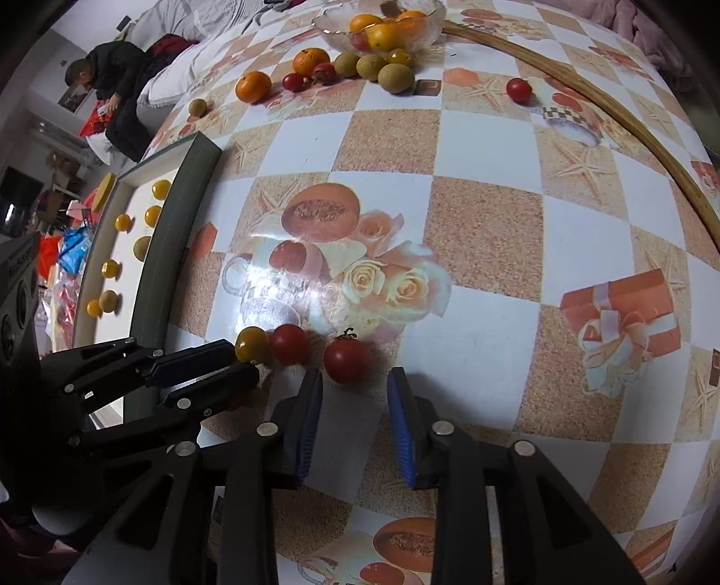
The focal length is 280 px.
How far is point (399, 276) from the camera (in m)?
0.139
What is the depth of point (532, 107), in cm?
12.9
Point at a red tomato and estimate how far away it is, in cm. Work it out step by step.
Location: (288, 340)
Edges: (285, 324), (294, 363)
Span in the image = √((294 - 285)² + (363 - 324)²) = 40 px
Actual span ≈ 2.1 cm
Depth = focal length · actual span / span in the image = 280 · 2.1 / 40 = 14.7 cm
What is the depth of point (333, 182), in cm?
16.4
